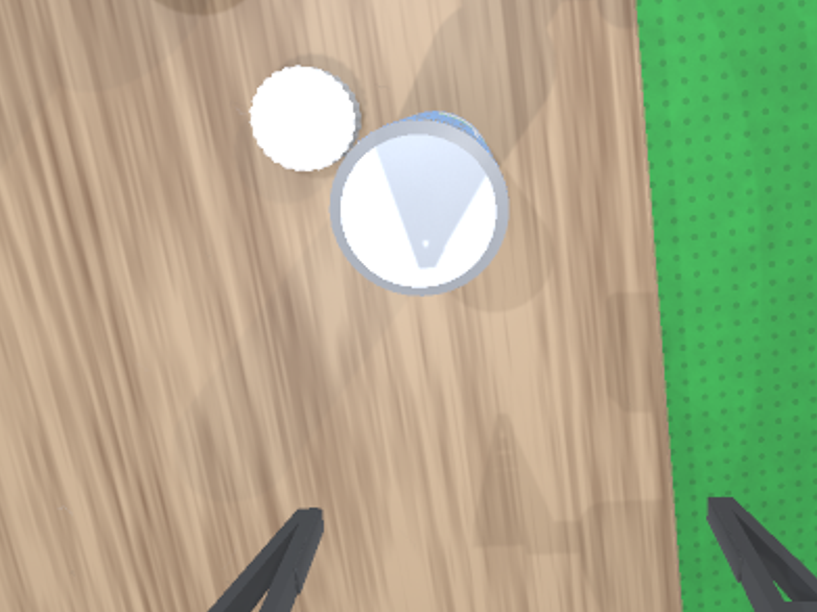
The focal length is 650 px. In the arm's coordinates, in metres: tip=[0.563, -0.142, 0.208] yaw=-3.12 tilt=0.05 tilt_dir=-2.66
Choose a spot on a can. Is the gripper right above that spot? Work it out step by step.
Can: pixel (421, 205)
Where the gripper would land: (480, 246)
Gap right in the picture: about -0.019 m
Gap up in the picture: about 0.043 m
Picture right, in the arm's axes = (cos(yaw), sin(yaw)) = (cos(-3.12), sin(-3.12)) = (-1.000, -0.022)
Picture up, in the arm's axes = (-sin(yaw), cos(yaw)) = (0.022, -1.000)
Move = gap right * picture right + gap up * picture up = -0.019 * (-1.000, -0.022) + 0.043 * (0.022, -1.000) = (0.020, -0.043) m
Goal = tip + move = (0.563, -0.142) + (0.020, -0.043) = (0.583, -0.185) m
Length of the move = sqrt(0.020^2 + (-0.043)^2) = 0.047 m
Lined up (within 0.02 m)? 0.047 >= 0.02, so no
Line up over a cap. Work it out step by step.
Cap: pixel (306, 118)
Where the gripper would land: (480, 246)
Gap right in the picture: about -0.077 m
Gap up in the picture: about 0.068 m
Picture right, in the arm's axes = (cos(yaw), sin(yaw)) = (cos(-3.12), sin(-3.12)) = (-1.000, -0.022)
Picture up, in the arm's axes = (-sin(yaw), cos(yaw)) = (0.022, -1.000)
Move = gap right * picture right + gap up * picture up = -0.077 * (-1.000, -0.022) + 0.068 * (0.022, -1.000) = (0.078, -0.066) m
Goal = tip + move = (0.563, -0.142) + (0.078, -0.066) = (0.641, -0.208) m
Length of the move = sqrt(0.078^2 + (-0.066)^2) = 0.102 m
Lined up before the move (within 0.02 m)? 0.102 >= 0.02, so no
